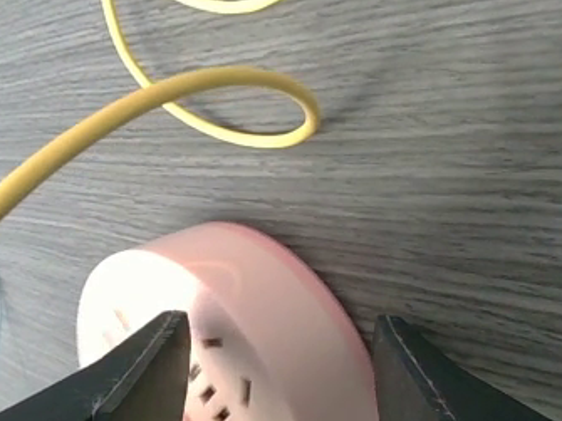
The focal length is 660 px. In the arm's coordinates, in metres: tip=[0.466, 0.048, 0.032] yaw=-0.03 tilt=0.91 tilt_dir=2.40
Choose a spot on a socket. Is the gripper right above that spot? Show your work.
Socket: pixel (291, 363)
Going straight down, the gripper lands at: (280, 325)
Gap right in the image ≈ 0.007 m
Gap up in the image ≈ -0.006 m
Image right, in the arm's axes = (cos(yaw), sin(yaw)) = (cos(-0.03), sin(-0.03)) = (1.000, -0.030)
Image up, in the arm's axes = (-sin(yaw), cos(yaw)) = (0.030, 1.000)
Move = gap right × image right + gap up × image up = 0.007 × (1.000, -0.030) + (-0.006) × (0.030, 1.000) = (0.007, -0.006) m
Target = tip + move = (0.466, 0.048) + (0.007, -0.006) = (0.473, 0.042) m
Length of the move = √(0.007² + (-0.006)²) = 0.009 m
Lined up (within 0.02 m)? 0.009 < 0.02, so yes
